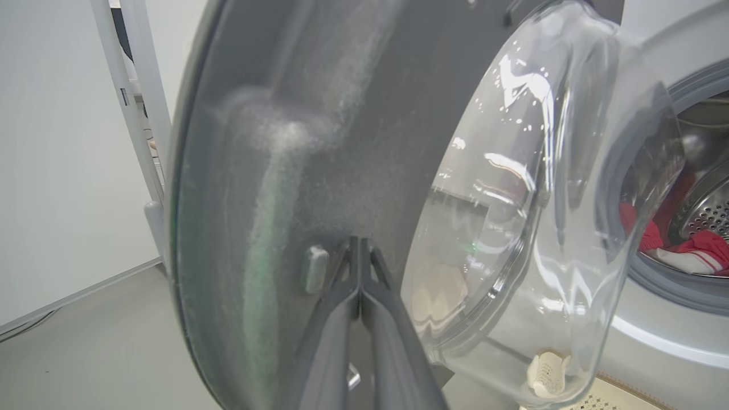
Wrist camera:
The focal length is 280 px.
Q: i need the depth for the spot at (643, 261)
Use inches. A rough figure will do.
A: 15
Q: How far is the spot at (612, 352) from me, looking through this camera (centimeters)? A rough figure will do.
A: 41
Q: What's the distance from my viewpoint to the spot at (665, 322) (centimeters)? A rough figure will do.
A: 37
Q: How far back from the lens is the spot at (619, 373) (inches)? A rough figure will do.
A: 16
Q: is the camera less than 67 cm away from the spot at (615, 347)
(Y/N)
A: Y
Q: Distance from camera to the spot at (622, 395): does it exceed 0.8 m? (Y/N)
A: N
